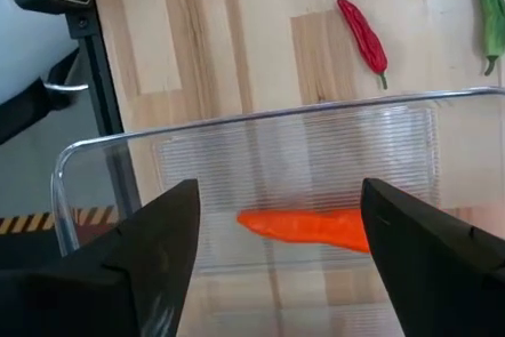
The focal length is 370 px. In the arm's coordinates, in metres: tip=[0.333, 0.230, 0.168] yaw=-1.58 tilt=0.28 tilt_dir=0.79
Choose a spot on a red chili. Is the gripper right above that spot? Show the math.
Red chili: pixel (368, 40)
Where the gripper would land: (308, 122)
Gap right in the picture ≈ 0.037 m
Gap up in the picture ≈ 0.057 m
Picture right, in the arm's axes = (cos(yaw), sin(yaw)) = (cos(-1.58), sin(-1.58)) = (-0.009, -1.000)
Picture up, in the arm's axes = (-sin(yaw), cos(yaw)) = (1.000, -0.009)
Move = gap right × picture right + gap up × picture up = 0.037 × (-0.009, -1.000) + 0.057 × (1.000, -0.009) = (0.057, -0.038) m
Target = tip + move = (0.333, 0.230) + (0.057, -0.038) = (0.390, 0.192) m
Distance to move = √(0.057² + (-0.038)²) = 0.069 m
Lined up (within 0.02 m)? 0.069 ≥ 0.02, so no
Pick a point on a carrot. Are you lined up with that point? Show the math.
Carrot: pixel (294, 226)
Where the gripper would land: (308, 122)
Gap right in the picture ≈ -0.007 m
Gap up in the picture ≈ -0.078 m
Picture right, in the arm's axes = (cos(yaw), sin(yaw)) = (cos(-1.58), sin(-1.58)) = (-0.009, -1.000)
Picture up, in the arm's axes = (-sin(yaw), cos(yaw)) = (1.000, -0.009)
Move = gap right × picture right + gap up × picture up = -0.007 × (-0.009, -1.000) + (-0.078) × (1.000, -0.009) = (-0.078, 0.008) m
Target = tip + move = (0.333, 0.230) + (-0.078, 0.008) = (0.255, 0.238) m
Distance to move = √((-0.078)² + 0.008²) = 0.078 m
Lined up (within 0.02 m)? 0.078 ≥ 0.02, so no
